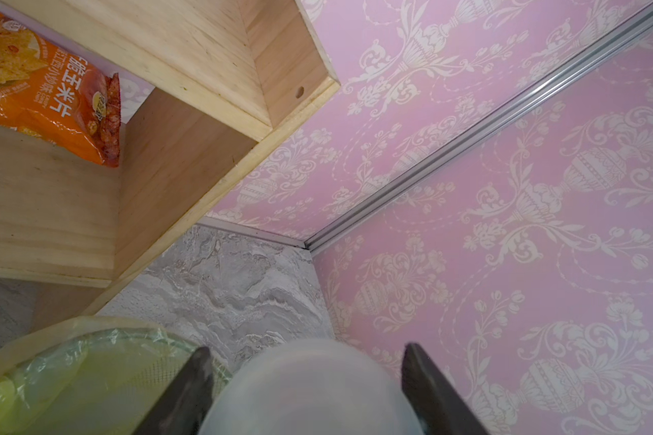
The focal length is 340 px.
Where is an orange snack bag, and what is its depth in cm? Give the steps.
Position in the image: (25, 90)
Endpoints: (18, 131), (50, 42)
Apparent size = √((50 − 18)² + (131 − 42)²) = 95 px
Actual size ≈ 9.0 cm
Distance = focal length × actual size / apparent size = 340 × 9.0 / 95 = 32.2 cm
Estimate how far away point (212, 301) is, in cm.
65.0
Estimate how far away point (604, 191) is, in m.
0.66
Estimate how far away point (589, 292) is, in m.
0.63
